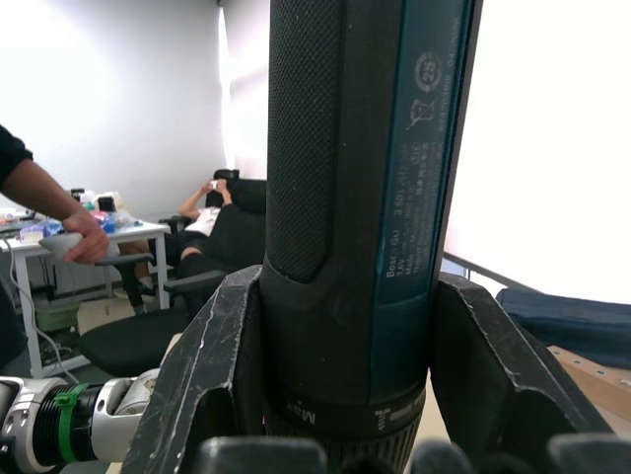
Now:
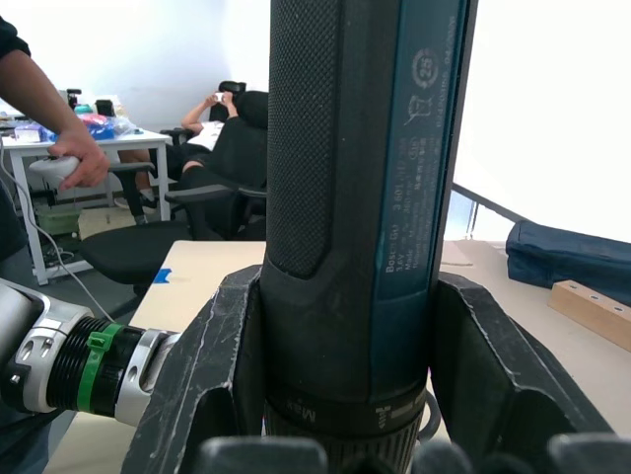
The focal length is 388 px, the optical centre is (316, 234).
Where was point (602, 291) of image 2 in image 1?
[585, 355]
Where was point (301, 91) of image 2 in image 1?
on the gripper
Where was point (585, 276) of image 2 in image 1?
[568, 340]
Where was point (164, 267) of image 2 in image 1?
hidden
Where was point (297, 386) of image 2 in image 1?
on the gripper
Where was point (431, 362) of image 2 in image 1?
on the gripper
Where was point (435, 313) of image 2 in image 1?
on the gripper
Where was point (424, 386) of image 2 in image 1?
on the gripper
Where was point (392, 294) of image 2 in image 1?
on the gripper
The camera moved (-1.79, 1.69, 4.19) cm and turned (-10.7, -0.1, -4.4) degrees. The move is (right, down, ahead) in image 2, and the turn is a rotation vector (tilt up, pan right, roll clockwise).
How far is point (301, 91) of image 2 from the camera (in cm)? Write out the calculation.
Same point in image 1: it moves with the camera, so can't triangulate
Estimated depth ≈ 6.2 cm
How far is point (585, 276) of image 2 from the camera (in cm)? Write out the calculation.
Same point in image 1: (568, 340)
Lens distortion: small
With the camera's turn undone = (568, 340) rotated by (10.7, 0.1, 4.4) degrees = (554, 283)
Shift in x = 554 - 585 = -31 px
Pixels from centre = 554 - 316 = 238 px
Depth = (focal length · move right - pixels from centre · move ahead) / shift = (388 · (-1.79) - 238 · 4.19) / (-31) = (-694.52 - 997.22) / (-31) = -1691.74 / (-31) = 54.6 cm
